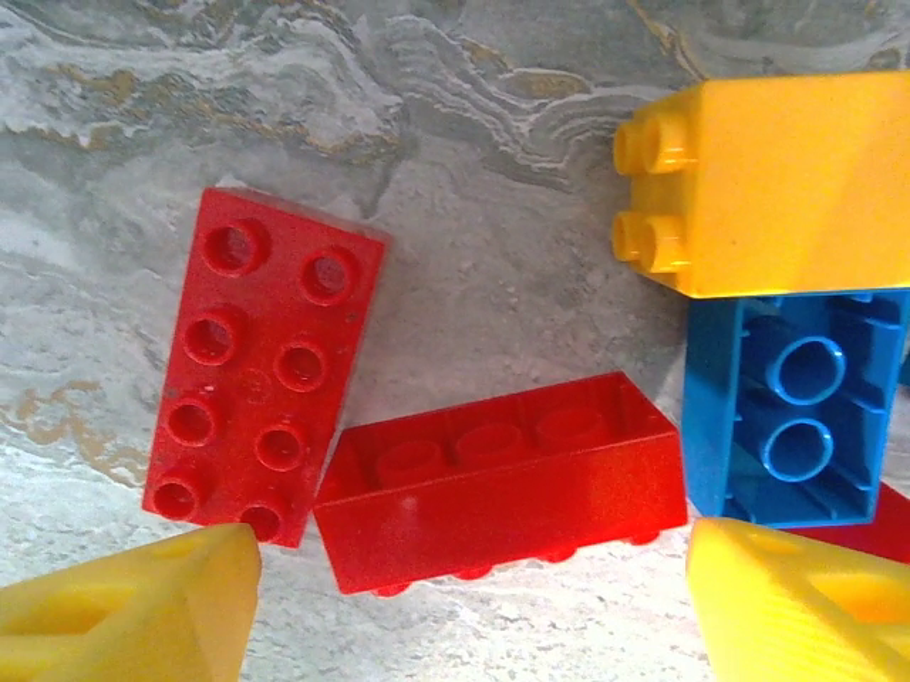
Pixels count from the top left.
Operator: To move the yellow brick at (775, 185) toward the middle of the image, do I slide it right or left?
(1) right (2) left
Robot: 2
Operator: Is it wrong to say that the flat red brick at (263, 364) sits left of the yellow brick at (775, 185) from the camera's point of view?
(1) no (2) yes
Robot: 1
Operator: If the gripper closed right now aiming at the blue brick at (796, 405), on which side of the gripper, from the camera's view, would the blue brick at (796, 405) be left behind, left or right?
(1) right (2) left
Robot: 1
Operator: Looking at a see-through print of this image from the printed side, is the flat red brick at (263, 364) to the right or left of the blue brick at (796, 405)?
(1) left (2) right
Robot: 1
